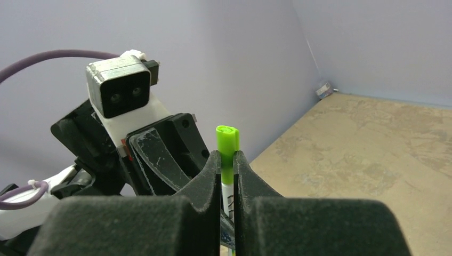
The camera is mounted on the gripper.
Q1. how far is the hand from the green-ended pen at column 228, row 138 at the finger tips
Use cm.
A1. 1.7 cm.

